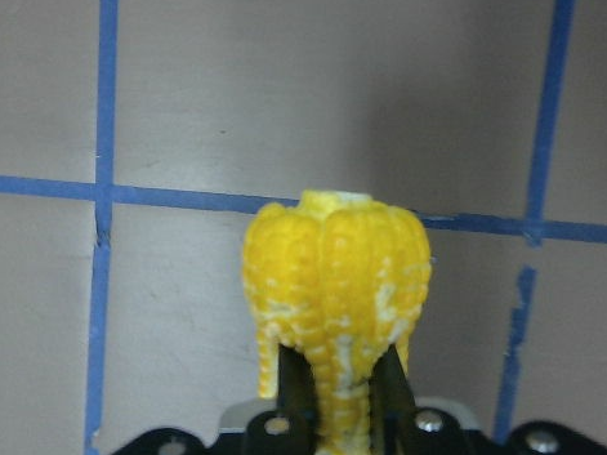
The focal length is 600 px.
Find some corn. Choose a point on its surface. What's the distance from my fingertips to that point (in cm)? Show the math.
Where the fingertips would meet: pixel (334, 375), depth ≈ 16.0 cm
Corn: pixel (338, 264), depth ≈ 13.9 cm
Forward = object depth − fingertip depth = 13.9 − 16.0 = -2.1 cm
Right of the fingertips ≈ -0.1 cm
Down from the fingertips ≈ -3.3 cm
Straight-line distance = √(forward² + right² + down²) = √((-2.1)² + (-0.1)² + (-3.3)²) = 3.9 cm
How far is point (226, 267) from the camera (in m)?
0.337
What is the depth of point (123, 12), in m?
0.320
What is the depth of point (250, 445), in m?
0.109
